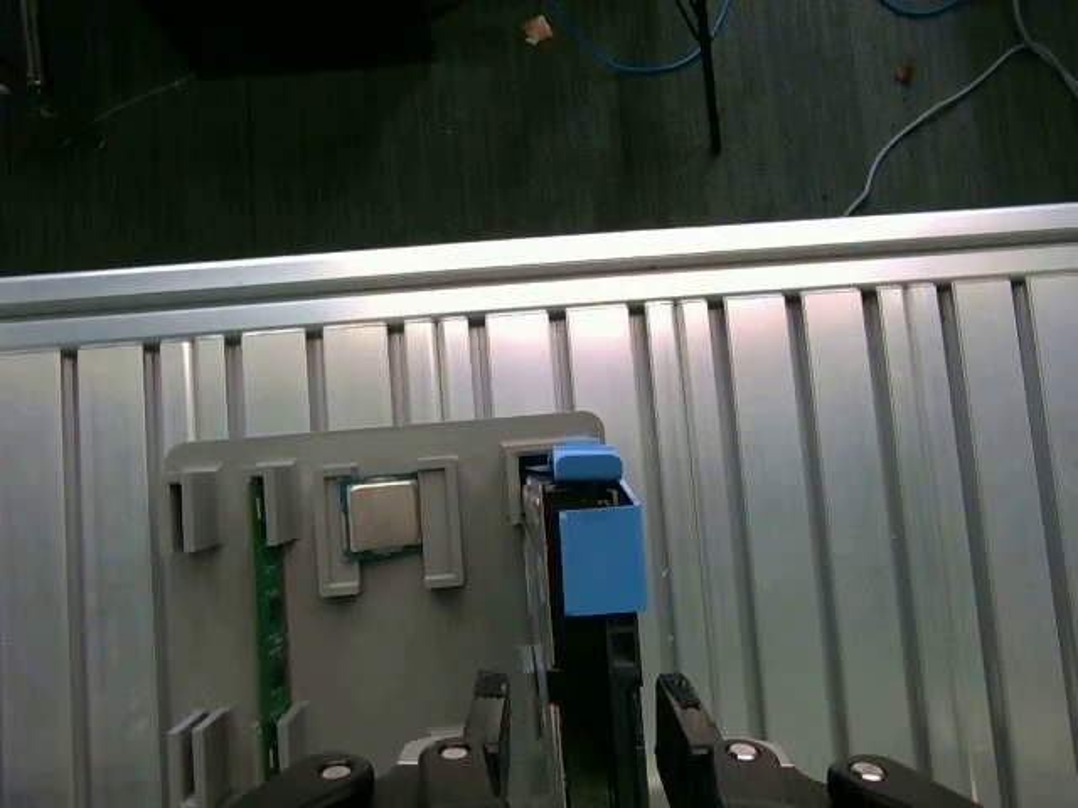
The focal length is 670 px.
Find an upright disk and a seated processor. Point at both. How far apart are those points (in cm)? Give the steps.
Upright disk: at (595, 556), depth: about 16.3 cm
Seated processor: at (383, 514), depth: about 30.0 cm
Offset in the image plane: about 8.5 cm
Depth offset = 30.0 - 16.3 = 13.7 cm
Total distance = sqrt(offset in the image plane^2 + depth offset^2) = sqrt(8.5^2 + 13.7^2) = 16.1 cm
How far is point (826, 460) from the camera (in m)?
0.327
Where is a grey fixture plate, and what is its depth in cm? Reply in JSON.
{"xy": [421, 674], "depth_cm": 30.6}
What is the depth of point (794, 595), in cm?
32.2
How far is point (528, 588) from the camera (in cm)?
29.9
